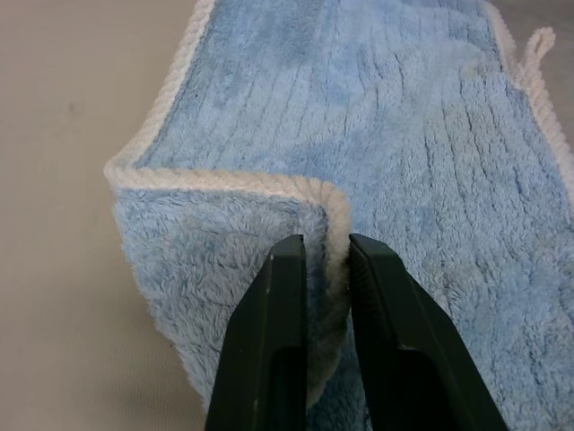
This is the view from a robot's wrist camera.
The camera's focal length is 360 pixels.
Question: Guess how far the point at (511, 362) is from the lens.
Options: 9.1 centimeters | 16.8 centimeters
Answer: 9.1 centimeters

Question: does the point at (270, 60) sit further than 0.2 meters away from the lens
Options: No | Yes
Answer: No

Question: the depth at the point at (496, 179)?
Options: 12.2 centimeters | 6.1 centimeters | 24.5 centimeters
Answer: 12.2 centimeters

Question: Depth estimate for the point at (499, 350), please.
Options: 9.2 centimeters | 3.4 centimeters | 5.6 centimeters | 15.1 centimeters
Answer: 9.2 centimeters

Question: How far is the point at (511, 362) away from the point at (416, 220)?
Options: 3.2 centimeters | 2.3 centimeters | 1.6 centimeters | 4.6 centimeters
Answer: 4.6 centimeters

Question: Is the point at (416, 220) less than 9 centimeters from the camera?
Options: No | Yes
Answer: No

